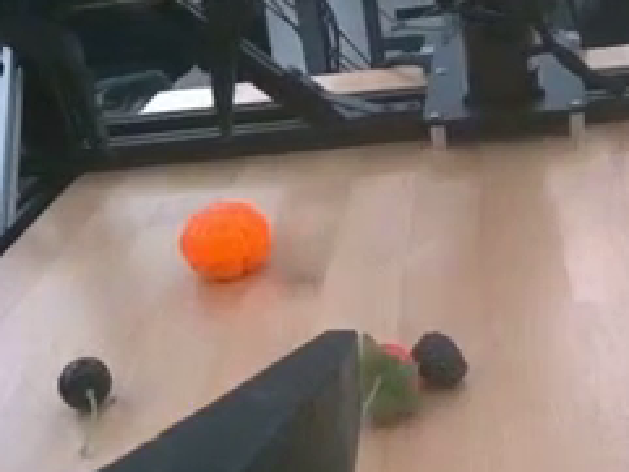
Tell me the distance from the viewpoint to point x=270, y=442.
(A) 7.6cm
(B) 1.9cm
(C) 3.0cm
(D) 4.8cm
A
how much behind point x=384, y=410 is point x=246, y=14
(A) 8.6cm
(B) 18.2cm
A
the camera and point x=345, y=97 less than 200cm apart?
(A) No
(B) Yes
B
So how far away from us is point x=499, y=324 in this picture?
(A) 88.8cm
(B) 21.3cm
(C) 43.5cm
C
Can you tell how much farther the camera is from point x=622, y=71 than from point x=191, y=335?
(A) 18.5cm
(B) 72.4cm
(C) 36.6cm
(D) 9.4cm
A
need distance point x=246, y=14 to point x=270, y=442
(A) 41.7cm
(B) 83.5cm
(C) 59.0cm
A
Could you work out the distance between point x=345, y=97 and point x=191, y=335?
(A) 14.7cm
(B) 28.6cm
B
